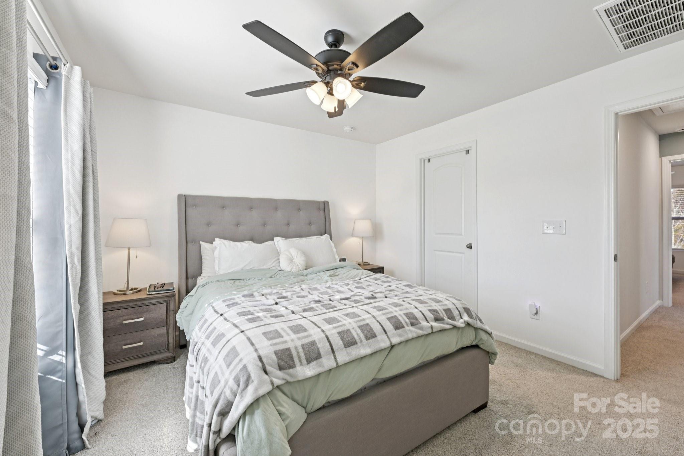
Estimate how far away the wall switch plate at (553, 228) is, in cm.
234.3
